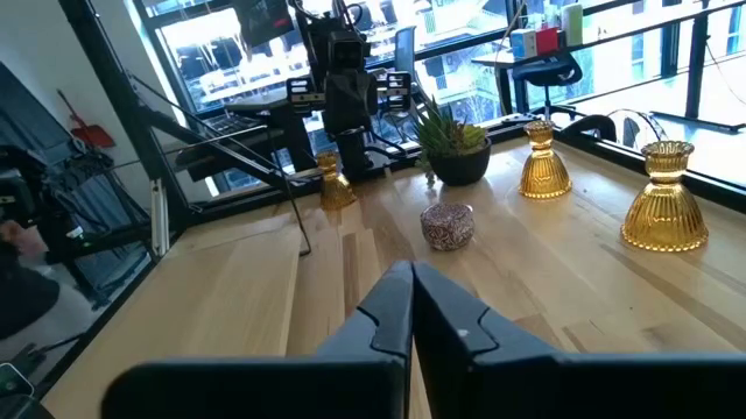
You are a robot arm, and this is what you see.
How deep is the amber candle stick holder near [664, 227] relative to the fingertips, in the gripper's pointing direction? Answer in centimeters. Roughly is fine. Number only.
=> 23
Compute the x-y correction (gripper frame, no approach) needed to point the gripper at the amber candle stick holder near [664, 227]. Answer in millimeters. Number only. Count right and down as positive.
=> 255, 82
